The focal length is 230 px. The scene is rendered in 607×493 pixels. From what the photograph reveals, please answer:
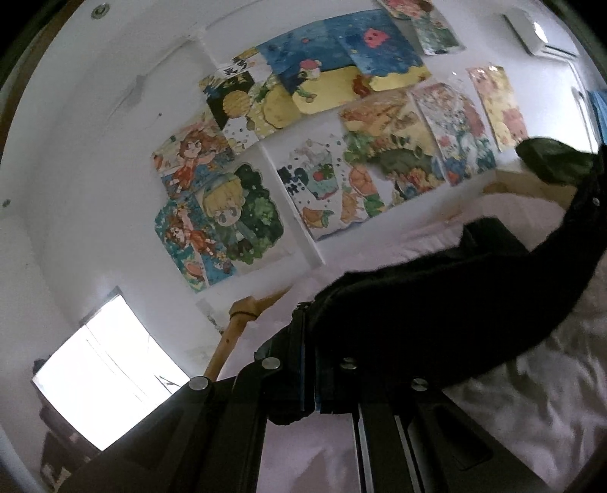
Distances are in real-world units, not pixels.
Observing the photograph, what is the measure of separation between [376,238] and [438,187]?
0.969 feet

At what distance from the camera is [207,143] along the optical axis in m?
0.674

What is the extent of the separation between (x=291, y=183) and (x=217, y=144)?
0.286m

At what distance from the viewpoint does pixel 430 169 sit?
0.676 metres

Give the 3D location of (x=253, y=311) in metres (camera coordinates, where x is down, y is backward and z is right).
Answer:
(0.205, -0.812, -0.184)

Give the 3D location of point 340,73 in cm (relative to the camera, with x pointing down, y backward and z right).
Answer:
(-57.1, -56.8, 11.3)

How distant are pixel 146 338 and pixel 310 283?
104.8 cm

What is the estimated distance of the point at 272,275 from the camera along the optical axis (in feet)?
2.779

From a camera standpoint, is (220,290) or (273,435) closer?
(273,435)

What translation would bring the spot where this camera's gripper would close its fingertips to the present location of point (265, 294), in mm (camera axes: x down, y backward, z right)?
(118, -749, -149)

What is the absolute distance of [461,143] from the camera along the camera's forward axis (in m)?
0.626

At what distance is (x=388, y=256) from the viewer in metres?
0.649

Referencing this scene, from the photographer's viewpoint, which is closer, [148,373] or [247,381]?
[247,381]

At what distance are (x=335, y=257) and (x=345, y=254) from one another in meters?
0.037

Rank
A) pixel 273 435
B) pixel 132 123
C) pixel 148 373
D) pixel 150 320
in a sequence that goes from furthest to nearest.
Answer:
pixel 148 373
pixel 150 320
pixel 132 123
pixel 273 435

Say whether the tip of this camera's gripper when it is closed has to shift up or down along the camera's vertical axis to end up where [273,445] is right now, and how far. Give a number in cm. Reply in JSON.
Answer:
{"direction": "down", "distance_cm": 26.2}

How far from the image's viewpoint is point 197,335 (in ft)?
3.288

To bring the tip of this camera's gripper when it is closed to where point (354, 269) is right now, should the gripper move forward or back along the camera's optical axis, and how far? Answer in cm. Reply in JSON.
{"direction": "forward", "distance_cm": 53.0}

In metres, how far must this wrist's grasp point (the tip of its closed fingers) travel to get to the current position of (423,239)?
0.639

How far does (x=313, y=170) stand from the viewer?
70.5cm

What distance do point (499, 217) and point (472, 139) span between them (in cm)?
34.9

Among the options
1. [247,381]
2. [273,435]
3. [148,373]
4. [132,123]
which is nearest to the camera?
[247,381]

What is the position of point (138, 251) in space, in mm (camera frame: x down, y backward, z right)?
(-11, -850, -737)

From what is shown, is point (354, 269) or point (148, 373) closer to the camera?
point (354, 269)

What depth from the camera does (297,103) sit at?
0.596m

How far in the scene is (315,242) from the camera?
792 millimetres

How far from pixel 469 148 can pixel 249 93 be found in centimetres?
78.1
